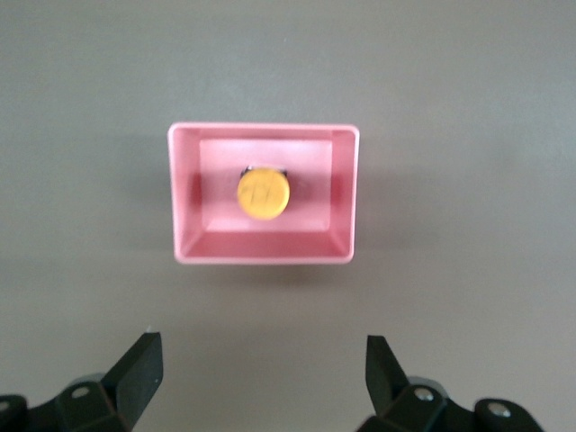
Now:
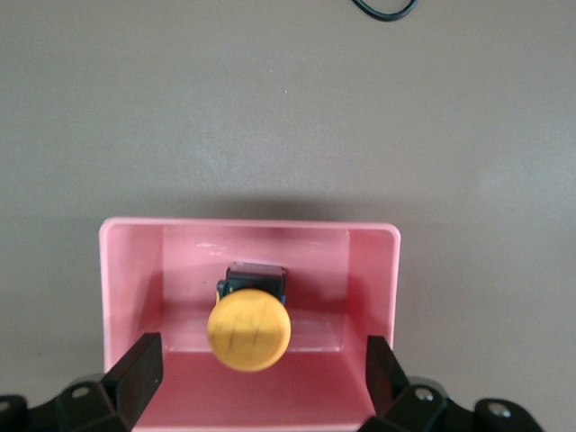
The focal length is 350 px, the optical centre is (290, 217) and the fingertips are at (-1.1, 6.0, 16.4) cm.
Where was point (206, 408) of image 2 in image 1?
[236, 253]
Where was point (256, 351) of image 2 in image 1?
[268, 205]
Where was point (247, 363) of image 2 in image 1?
[262, 212]
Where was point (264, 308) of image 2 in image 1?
[272, 177]
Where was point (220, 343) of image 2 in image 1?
[245, 199]
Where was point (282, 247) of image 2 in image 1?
[283, 154]
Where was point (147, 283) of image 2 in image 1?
[192, 178]
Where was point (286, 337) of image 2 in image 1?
[286, 197]
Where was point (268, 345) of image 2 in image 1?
[275, 201]
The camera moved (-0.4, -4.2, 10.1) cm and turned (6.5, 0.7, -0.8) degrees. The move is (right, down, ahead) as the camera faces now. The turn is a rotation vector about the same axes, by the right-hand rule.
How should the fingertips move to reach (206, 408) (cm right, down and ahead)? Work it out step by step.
In image 1: (236, 253)
Lens distortion: small
Without the rotation = (236, 253) rotated by (-6.5, -0.7, 0.8) degrees = (230, 293)
Parallax in y = 293 - 408 = -115 px
Pixels from centre = 293 - 217 = 76 px
Depth = (focal length * move down - pixels from centre * move ahead) / parallax = (350 * (-4.2) - 76 * 10.1) / (-115) = (-1470 - 767.6) / (-115) = -2237.6 / (-115) = 19.5 cm
Right of the camera: about -4.7 cm
Down from the camera: about 10.8 cm
Offset = (right, down, depth) - fingertips = (-4.7, 10.8, 19.5) - (-1.1, 6.0, 16.4) = (-3.6, 4.8, 3.1) cm
Between the fingers? no
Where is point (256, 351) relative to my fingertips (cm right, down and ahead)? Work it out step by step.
In image 1: (268, 205)
Lens distortion: small
Without the rotation = (268, 205) rotated by (-6.5, -0.7, 0.8) degrees = (264, 244)
Parallax in y = 244 - 351 = -107 px
Pixels from centre = 244 - 217 = 27 px
Depth = (focal length * move down - pixels from centre * move ahead) / parallax = (350 * (-4.2) - 27 * 10.1) / (-107) = (-1470 - 272.7) / (-107) = -1742.7 / (-107) = 16.3 cm
Right of the camera = (x - centre x) * depth / focal length = (256 - 290) * 16.3 / 350 = -1.6 cm
Down from the camera = (y - centre y) * depth / focal length = (351 - 217) * 16.3 / 350 = 6.2 cm
Offset = (right, down, depth) - fingertips = (-1.6, 6.2, 16.3) - (-1.1, 6.0, 16.4) = (-0.5, 0.2, -0.1) cm
Between the fingers? yes
